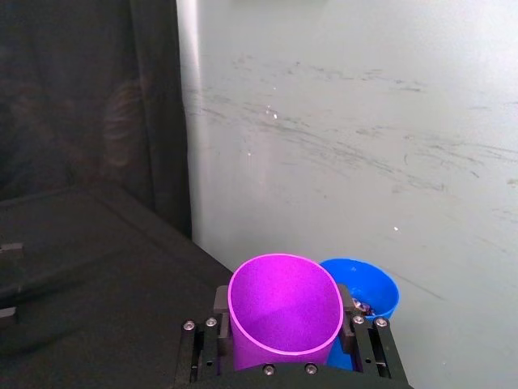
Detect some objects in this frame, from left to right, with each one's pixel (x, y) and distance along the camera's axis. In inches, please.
black cloth: [91, 90]; 28.1 in
black cloth: [103, 289]; 17.9 in
small shiny object: [269, 369]; 3.6 in
small shiny object: [311, 369]; 3.6 in
blue plastic cup: [367, 283]; 10.0 in

